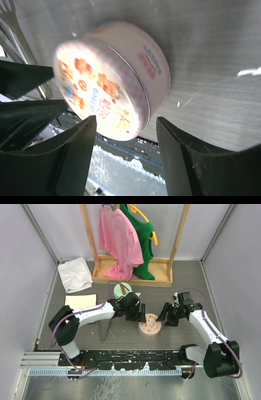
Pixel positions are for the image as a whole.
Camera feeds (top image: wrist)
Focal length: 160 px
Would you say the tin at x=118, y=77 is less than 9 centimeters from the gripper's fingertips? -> Yep.
